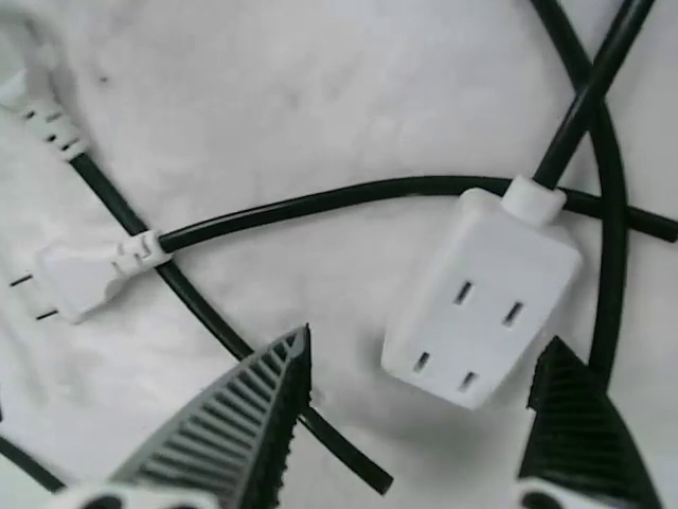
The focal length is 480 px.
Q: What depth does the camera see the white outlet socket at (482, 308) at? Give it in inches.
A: 4.7 in.
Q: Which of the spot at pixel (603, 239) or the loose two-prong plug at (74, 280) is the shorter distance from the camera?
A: The spot at pixel (603, 239).
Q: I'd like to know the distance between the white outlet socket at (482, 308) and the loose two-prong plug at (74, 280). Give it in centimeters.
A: 11.7 cm.
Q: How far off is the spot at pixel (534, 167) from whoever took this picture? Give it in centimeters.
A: 11.7 cm.
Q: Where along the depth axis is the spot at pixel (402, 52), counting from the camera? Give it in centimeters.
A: 11.3 cm.
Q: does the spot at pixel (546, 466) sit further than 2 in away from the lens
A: Yes.
